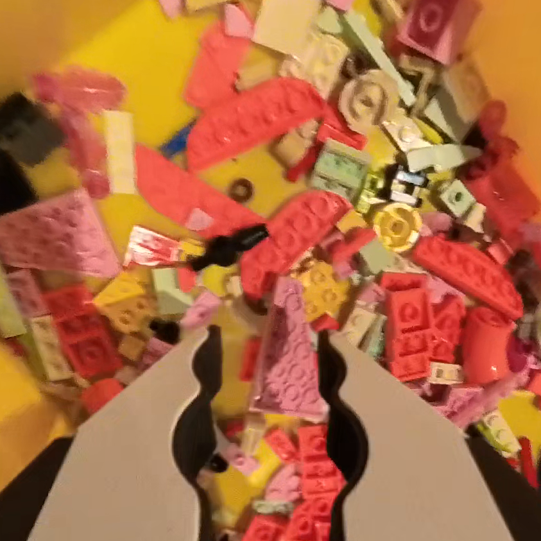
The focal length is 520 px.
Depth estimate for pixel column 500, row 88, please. Around 16.6 cm.
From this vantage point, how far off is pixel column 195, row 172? Close to 18.1 cm.
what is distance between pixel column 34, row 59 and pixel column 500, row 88 Somewhere around 13.3 cm.
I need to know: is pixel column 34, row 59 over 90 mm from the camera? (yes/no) yes
